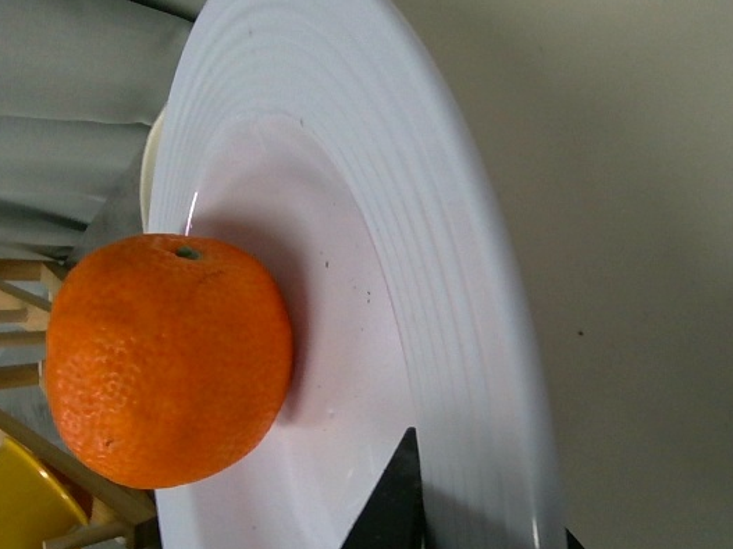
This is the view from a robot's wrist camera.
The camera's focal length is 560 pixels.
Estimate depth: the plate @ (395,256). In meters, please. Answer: Its depth is about 0.080 meters.
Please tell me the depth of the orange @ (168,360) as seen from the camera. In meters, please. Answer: Close to 0.134 meters.
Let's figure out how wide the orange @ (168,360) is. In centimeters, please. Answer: 6.4 centimeters or so.
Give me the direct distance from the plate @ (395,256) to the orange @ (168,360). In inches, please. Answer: It's about 3.1 inches.
